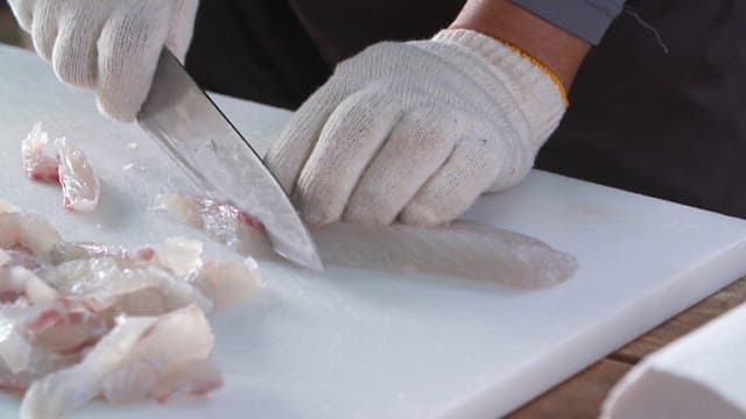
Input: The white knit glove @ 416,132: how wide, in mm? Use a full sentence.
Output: To grasp the white knit glove @ 416,132, the gripper must open about 100 mm.
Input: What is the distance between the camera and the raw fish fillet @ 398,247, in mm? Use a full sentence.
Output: The raw fish fillet @ 398,247 lies at roughly 968 mm from the camera.
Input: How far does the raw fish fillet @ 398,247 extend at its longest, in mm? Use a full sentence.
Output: The estimated length of the raw fish fillet @ 398,247 is 222 mm.
